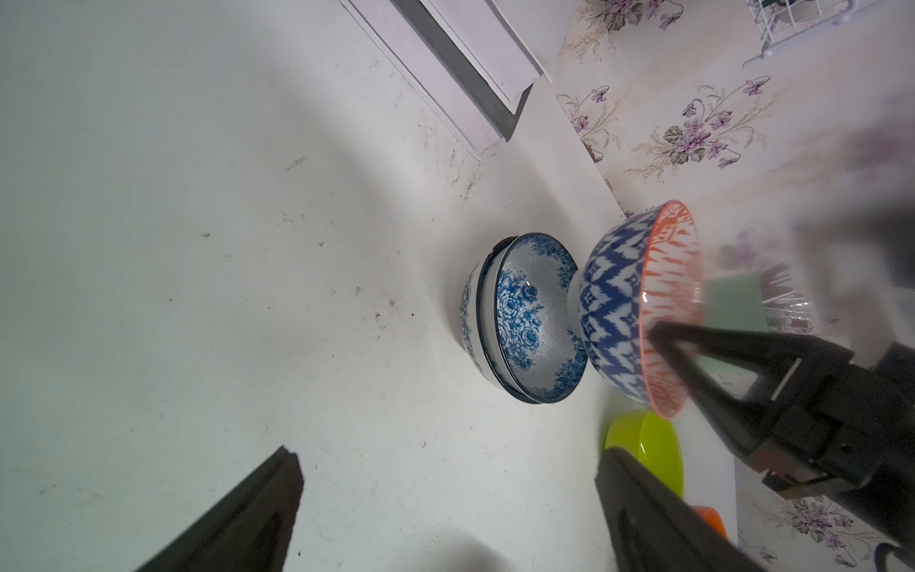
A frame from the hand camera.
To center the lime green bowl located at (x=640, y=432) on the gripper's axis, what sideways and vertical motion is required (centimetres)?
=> right: 19.5 cm, down: 19.3 cm
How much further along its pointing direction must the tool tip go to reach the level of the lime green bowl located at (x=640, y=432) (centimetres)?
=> roughly 16.9 cm
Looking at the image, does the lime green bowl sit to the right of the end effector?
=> yes
